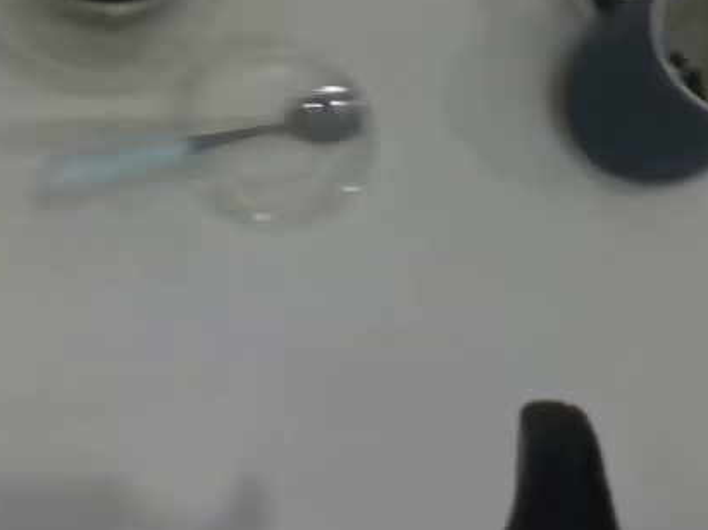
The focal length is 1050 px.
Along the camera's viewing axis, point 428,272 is 19 in out.
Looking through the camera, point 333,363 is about 18 in away.
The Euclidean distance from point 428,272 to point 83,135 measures 6 in.
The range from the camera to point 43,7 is 18 in.
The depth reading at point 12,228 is 17 in.
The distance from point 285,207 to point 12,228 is 4 in.
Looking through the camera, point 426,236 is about 19 in away.
